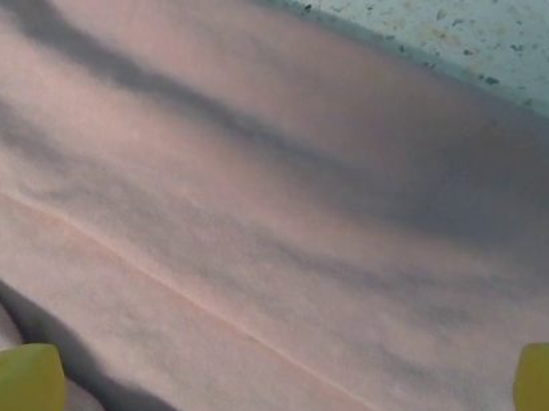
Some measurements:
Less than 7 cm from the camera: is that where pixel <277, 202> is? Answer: Nope.
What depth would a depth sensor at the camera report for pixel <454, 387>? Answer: Roughly 16.0 cm from the viewpoint.
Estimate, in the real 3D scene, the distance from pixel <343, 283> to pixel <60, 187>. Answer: It comes to 10.4 cm.
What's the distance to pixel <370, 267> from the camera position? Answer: The camera is 16.5 cm from pixel <370, 267>.
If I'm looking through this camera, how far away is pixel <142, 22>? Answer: The depth is 18.4 cm.
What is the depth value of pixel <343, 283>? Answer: I'd say 16.6 cm.
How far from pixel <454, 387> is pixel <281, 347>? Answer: Around 5.4 cm, point to point.
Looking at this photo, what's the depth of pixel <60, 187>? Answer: 18.6 cm from the camera.
